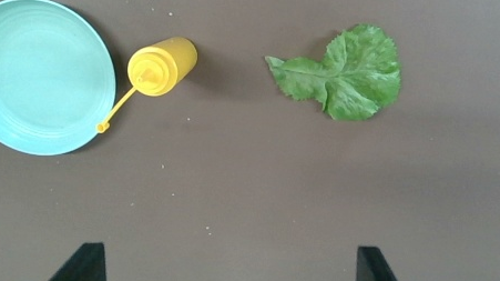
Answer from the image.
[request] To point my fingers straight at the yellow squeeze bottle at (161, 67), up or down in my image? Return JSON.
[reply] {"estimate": "up"}
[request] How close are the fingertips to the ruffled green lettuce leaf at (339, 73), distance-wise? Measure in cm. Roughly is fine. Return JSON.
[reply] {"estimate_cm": 40}
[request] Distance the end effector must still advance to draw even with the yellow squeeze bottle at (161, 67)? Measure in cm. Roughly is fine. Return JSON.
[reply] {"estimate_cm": 24}
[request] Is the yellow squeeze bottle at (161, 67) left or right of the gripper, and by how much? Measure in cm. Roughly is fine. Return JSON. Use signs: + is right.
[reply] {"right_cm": -8}
